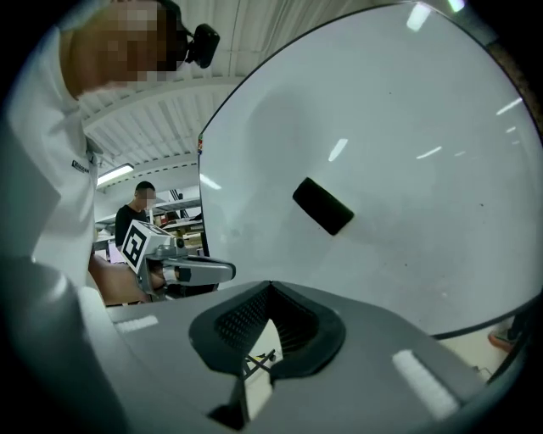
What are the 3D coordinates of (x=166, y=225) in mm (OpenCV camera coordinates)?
(-1873, 155, 1871)

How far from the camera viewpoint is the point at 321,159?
0.244 m

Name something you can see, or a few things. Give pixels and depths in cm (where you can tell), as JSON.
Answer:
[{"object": "person", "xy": [137, 212]}, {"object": "eraser", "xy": [323, 205], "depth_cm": 24.4}]

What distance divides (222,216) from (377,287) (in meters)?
0.516

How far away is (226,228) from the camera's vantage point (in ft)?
1.550

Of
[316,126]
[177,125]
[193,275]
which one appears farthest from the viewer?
[177,125]

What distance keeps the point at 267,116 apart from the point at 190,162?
2731mm

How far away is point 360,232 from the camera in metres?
0.206

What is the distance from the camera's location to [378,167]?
179mm

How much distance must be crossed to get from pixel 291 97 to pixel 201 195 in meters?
0.587

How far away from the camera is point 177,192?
3785 mm

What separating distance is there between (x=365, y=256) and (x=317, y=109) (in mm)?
329

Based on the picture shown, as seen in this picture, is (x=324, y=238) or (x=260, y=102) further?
(x=260, y=102)

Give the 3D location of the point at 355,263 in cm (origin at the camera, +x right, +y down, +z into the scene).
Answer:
(15.7, 8.9, 21.0)

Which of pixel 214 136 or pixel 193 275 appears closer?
pixel 193 275

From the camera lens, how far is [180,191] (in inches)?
151.18

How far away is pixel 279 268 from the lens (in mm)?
322

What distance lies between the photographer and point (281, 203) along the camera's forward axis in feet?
1.020
